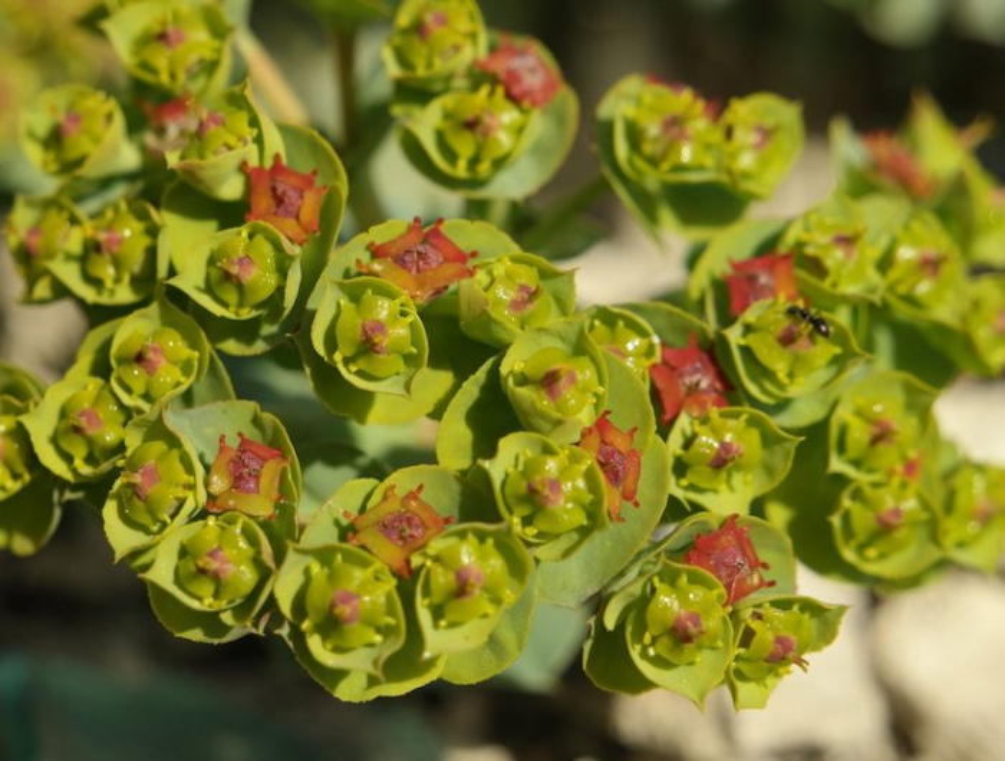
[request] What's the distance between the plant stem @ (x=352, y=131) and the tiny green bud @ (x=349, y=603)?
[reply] Around 6.4 centimeters
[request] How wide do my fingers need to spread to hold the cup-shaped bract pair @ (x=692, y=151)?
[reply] Around 1.7 centimeters
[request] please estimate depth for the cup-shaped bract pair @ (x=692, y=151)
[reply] Around 16.5 centimeters
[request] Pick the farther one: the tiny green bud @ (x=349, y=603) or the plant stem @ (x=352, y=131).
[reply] The plant stem
